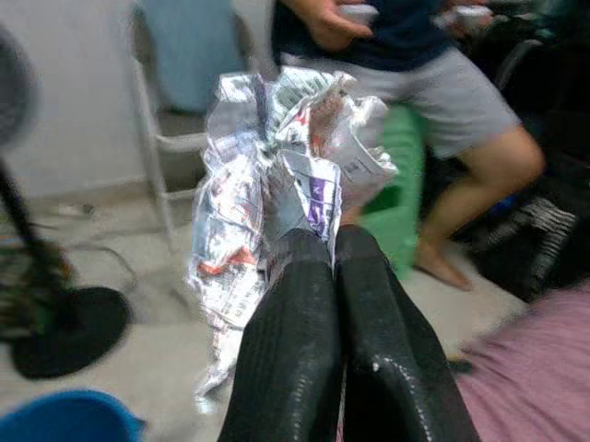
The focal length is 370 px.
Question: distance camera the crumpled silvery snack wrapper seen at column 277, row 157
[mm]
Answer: 121 mm

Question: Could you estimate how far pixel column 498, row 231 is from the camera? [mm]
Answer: 1046 mm

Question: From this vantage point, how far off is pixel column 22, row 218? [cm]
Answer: 79.2 cm

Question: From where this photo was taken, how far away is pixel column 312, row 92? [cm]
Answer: 12.5 cm

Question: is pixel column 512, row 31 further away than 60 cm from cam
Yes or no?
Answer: yes

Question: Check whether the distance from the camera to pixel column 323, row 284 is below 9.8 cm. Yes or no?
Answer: yes

